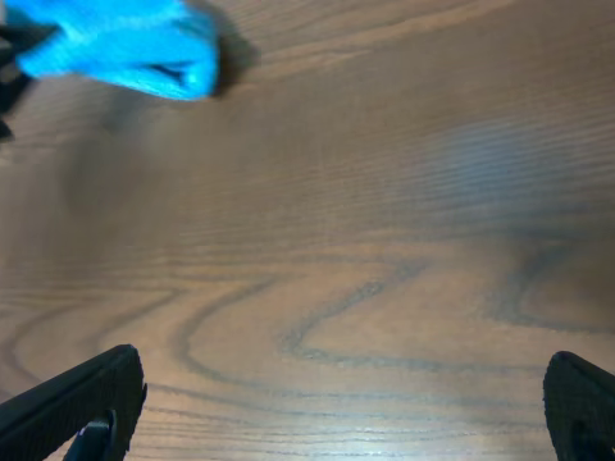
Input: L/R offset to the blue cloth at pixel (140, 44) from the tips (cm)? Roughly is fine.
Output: left 16 cm
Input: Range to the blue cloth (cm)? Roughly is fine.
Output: around 33 cm
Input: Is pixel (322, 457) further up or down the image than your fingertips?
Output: down
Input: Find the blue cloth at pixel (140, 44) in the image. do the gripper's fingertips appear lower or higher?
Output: lower
